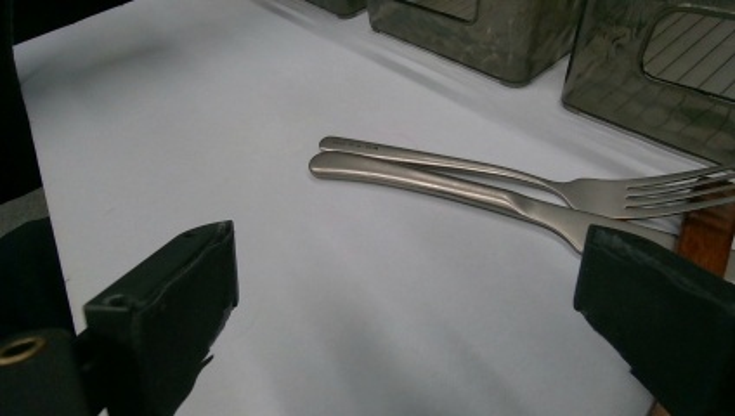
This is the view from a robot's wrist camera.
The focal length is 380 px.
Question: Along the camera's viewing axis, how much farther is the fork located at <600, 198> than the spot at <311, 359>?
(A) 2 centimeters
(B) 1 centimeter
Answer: (A) 2 centimeters

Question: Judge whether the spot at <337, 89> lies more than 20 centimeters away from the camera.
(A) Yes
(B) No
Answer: (A) Yes

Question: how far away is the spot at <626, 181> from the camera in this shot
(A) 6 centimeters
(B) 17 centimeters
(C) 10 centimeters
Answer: (B) 17 centimeters

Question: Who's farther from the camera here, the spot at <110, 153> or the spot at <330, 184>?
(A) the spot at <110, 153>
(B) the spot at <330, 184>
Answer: (A) the spot at <110, 153>

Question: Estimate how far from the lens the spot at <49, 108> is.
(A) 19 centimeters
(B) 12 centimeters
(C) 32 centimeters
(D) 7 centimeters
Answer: (C) 32 centimeters

